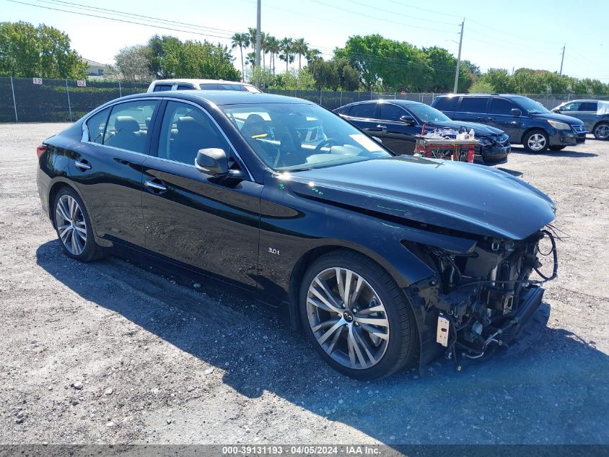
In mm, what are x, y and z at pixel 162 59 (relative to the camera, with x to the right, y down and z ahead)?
(-16892, -20115, 58199)

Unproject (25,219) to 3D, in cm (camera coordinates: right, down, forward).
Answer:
(-383, -13, 670)

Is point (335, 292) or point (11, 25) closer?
point (335, 292)

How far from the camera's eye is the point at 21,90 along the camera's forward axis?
25.4m

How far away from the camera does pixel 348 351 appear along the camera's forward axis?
3.18 m

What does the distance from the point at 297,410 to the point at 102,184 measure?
9.42 feet

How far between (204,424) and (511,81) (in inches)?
2958

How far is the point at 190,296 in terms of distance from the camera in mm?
4333

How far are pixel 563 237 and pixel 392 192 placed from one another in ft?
13.3

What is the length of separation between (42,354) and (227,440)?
167cm

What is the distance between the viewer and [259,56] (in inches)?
1305

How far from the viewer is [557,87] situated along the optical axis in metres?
69.2

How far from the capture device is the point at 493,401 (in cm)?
287

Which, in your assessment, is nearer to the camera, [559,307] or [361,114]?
[559,307]

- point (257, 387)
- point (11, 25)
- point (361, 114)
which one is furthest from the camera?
point (11, 25)

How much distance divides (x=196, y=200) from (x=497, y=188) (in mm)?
2174

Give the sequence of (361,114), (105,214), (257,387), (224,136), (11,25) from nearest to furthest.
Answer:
1. (257,387)
2. (224,136)
3. (105,214)
4. (361,114)
5. (11,25)

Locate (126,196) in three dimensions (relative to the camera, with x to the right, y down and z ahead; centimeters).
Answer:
(-156, -28, 427)

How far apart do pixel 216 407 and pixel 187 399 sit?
207 millimetres

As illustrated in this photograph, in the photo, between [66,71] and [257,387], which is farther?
[66,71]

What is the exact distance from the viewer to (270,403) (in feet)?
9.53

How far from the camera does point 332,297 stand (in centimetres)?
311

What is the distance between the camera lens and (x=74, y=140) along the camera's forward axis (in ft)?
16.3
